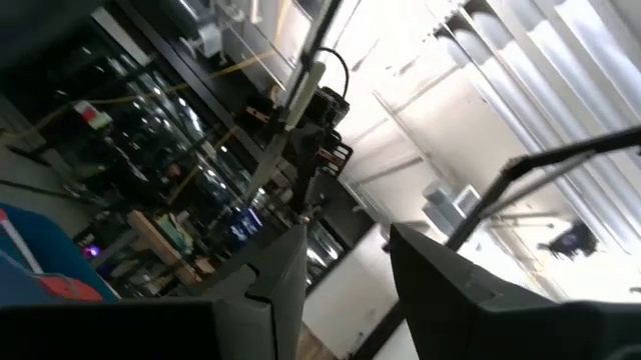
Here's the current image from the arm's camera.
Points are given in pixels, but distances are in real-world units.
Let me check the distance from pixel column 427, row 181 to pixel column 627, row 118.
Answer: Looks like 2.48 m.
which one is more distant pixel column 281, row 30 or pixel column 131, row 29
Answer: Pixel column 131, row 29, by depth.
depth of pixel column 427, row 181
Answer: Depth: 3.93 m.
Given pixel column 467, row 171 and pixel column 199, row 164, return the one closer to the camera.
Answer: pixel column 467, row 171
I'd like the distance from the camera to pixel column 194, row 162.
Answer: Depth: 4.65 m.
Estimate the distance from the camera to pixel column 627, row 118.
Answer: 1.47 m from the camera.
